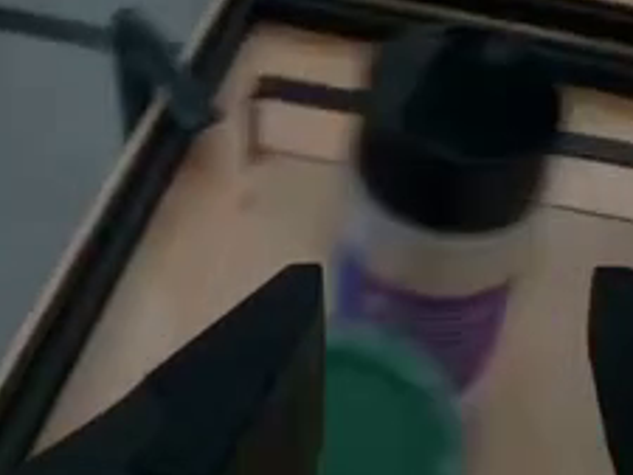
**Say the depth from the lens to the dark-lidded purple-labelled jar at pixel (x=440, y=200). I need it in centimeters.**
19 centimeters.

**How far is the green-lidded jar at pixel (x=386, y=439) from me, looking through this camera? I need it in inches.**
6 inches.

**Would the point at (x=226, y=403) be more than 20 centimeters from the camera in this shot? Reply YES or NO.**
NO.

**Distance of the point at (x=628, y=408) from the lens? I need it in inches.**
4 inches.

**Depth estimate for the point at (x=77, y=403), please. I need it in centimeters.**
42 centimeters.

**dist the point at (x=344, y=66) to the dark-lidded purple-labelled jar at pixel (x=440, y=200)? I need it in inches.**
16 inches.

